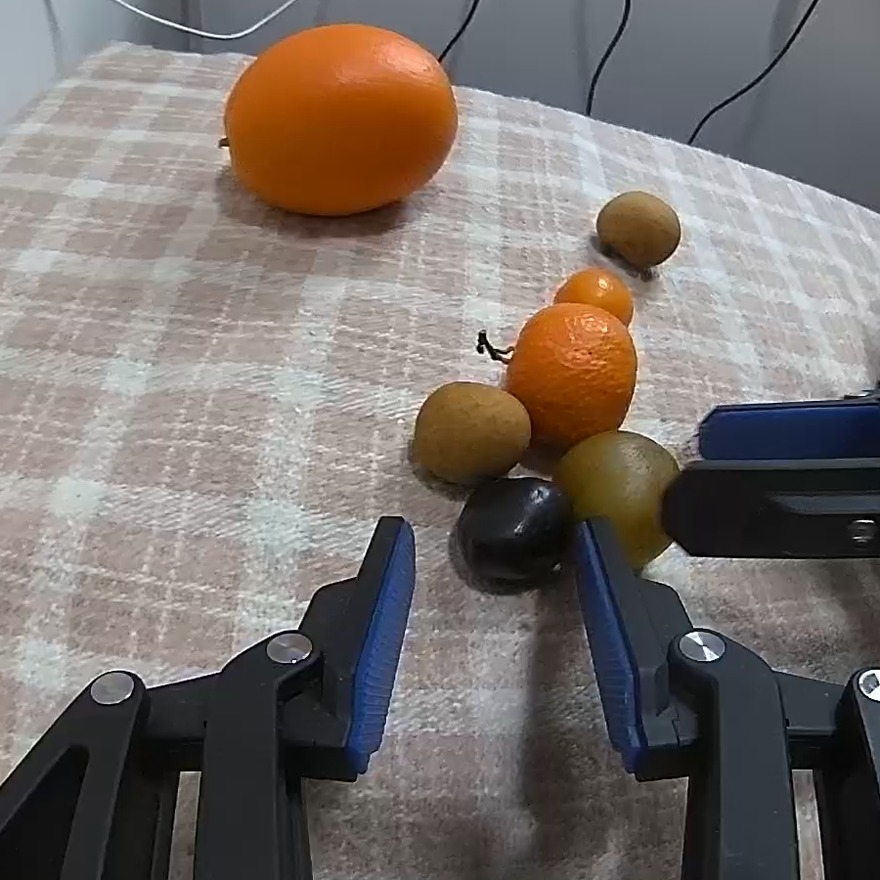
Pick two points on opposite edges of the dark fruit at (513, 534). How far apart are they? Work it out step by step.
Actual size ≈ 2.4 cm
Endpoints: (504, 478), (522, 588)
Size in the image = √((522 - 504)² + (588 - 478)²) = 111 px
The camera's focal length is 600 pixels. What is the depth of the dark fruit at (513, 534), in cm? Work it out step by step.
Depth = focal length · actual size / size in the image = 600 · 2.4 / 111 = 13.0 cm
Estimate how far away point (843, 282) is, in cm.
26.7
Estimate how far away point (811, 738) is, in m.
0.062
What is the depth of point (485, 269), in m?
0.196
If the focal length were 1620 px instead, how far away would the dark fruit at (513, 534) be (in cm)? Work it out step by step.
Depth = focal length · actual size / size in the image = 1620 · 2.4 / 111 = 35.0 cm
